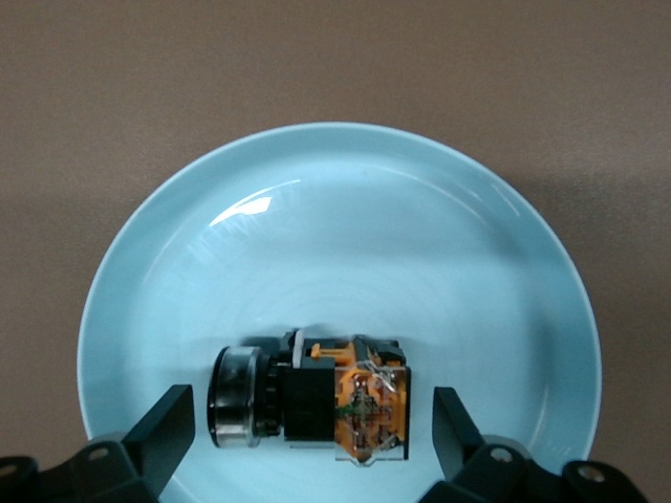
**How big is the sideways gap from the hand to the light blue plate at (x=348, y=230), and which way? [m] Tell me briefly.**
0.014 m right.

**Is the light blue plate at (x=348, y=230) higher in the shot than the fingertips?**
Yes.

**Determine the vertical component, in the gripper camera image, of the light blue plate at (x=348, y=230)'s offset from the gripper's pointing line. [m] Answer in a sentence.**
That's 0.073 m up, gripper frame.

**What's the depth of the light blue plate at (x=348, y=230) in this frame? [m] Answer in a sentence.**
It's about 0.146 m away.

